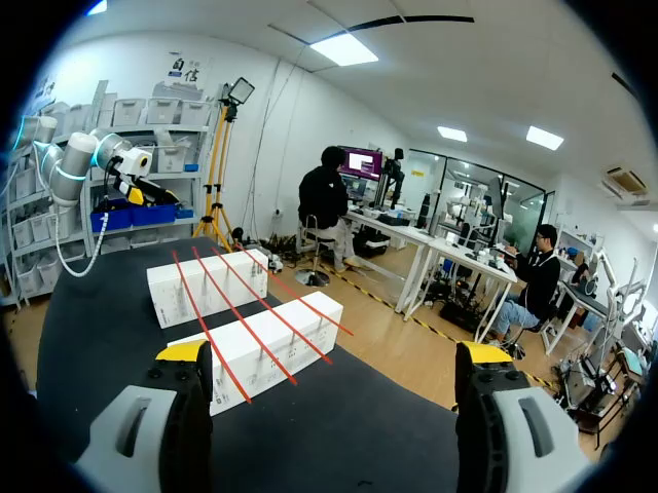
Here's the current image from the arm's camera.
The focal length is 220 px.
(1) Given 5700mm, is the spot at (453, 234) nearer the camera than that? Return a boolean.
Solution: true
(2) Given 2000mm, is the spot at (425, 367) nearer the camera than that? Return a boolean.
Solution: true
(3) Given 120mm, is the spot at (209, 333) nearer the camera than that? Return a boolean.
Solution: false
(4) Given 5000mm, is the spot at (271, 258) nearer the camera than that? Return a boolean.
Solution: true
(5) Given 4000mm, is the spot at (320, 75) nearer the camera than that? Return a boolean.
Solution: true
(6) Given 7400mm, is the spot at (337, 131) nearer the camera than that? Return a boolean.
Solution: true
